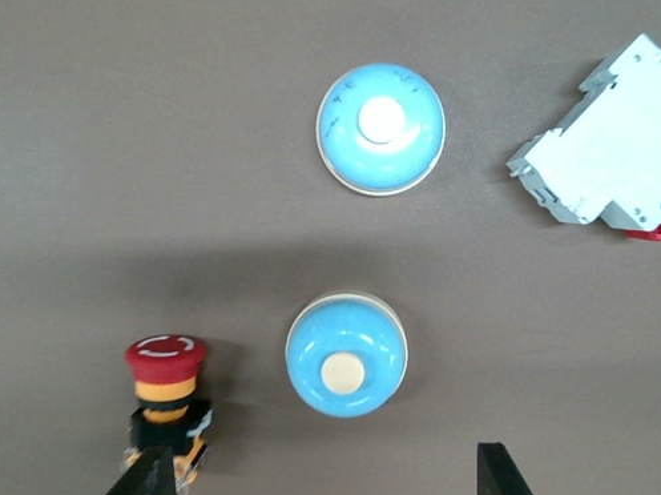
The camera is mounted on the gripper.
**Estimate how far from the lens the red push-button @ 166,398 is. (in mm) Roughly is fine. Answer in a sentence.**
Its depth is about 255 mm.

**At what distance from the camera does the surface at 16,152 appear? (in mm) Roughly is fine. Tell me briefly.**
Roughly 281 mm from the viewpoint.

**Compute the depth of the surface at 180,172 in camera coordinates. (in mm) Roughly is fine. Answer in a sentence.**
It's about 274 mm away.

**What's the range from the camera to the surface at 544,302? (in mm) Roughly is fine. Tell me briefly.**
Around 263 mm.

